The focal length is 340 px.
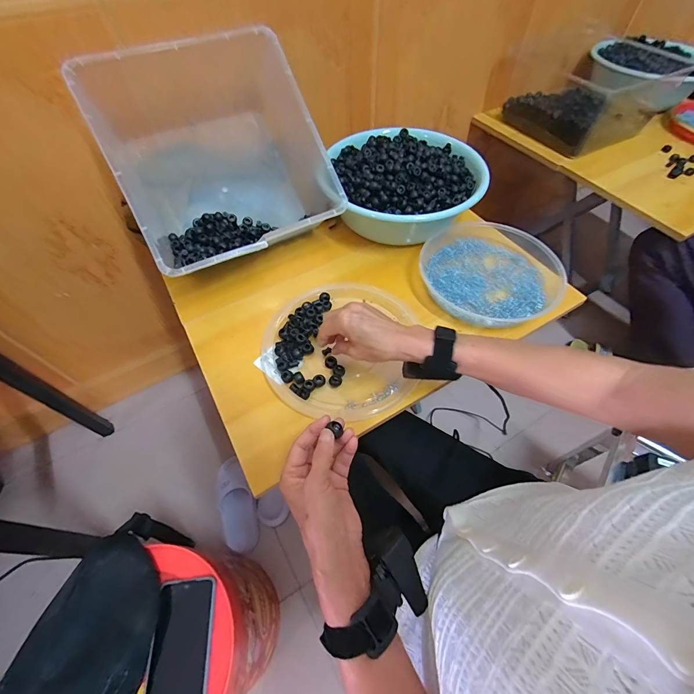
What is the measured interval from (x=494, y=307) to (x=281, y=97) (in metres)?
0.472

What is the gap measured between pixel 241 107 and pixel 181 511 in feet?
2.878

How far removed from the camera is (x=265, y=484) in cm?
40.8

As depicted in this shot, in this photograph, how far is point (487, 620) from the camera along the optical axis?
0.735 feet

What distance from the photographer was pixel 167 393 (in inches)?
40.85

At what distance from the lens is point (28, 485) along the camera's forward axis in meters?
0.926

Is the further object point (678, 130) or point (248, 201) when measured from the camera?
point (678, 130)

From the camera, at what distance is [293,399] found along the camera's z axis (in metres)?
0.465

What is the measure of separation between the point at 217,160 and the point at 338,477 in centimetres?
61.1

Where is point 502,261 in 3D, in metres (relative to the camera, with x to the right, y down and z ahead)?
(0.278, -0.153, 0.607)

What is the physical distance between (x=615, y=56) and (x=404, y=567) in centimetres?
122.7

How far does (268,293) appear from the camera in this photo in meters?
0.592

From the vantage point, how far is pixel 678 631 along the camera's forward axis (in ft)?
0.463

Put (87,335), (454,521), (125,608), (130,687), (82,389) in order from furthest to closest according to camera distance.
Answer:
1. (82,389)
2. (87,335)
3. (125,608)
4. (130,687)
5. (454,521)

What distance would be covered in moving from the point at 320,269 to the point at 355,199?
0.136m

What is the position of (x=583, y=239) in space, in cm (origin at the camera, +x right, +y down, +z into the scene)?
(96.3, -43.8, 138.2)

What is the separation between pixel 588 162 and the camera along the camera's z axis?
0.760 m

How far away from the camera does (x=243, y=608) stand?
20.83 inches

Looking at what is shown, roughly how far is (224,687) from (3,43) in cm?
87.2

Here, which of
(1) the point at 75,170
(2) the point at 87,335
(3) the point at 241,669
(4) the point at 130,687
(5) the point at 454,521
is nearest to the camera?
(5) the point at 454,521

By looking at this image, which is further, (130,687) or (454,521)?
(130,687)

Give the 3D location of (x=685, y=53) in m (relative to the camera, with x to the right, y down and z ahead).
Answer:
(0.817, -0.708, 0.819)
